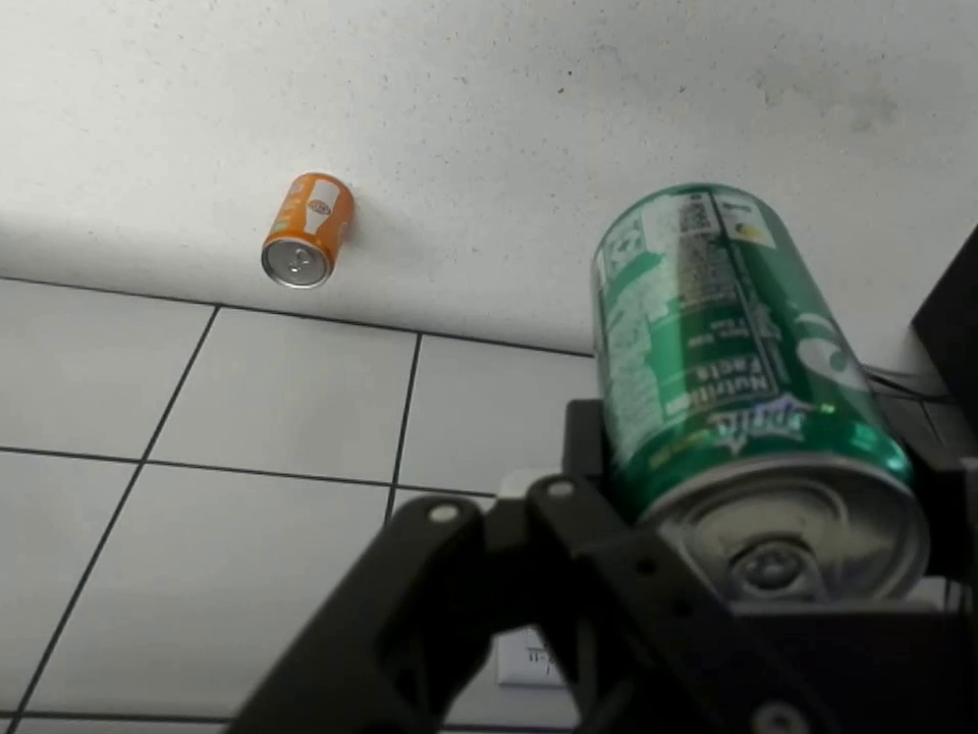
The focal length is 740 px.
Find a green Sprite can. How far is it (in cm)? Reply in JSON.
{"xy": [762, 470], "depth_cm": 12.4}
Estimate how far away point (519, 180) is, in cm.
68.1
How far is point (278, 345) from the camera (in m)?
0.742
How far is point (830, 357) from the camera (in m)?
0.143
